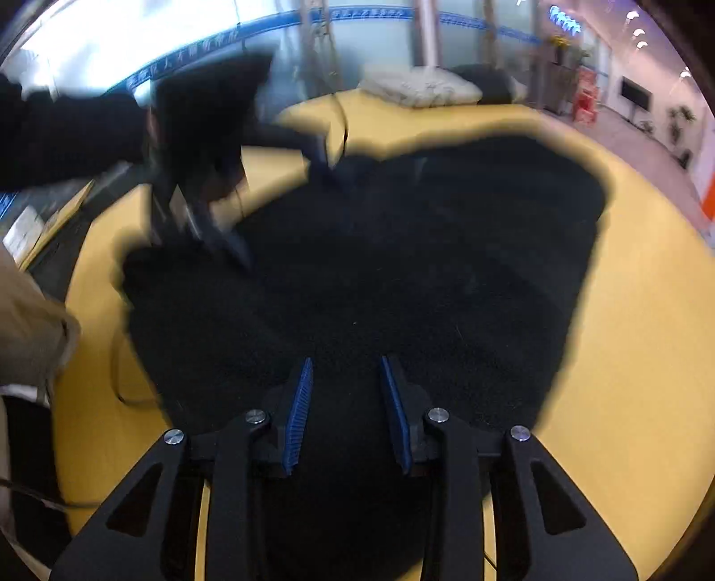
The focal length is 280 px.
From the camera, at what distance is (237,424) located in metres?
0.07

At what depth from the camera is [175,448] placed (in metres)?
0.06

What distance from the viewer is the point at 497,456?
2.50 inches

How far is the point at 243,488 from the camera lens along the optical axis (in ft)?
0.16

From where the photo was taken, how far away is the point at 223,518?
0.129 ft

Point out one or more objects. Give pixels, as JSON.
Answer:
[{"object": "counter", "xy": [635, 357]}]
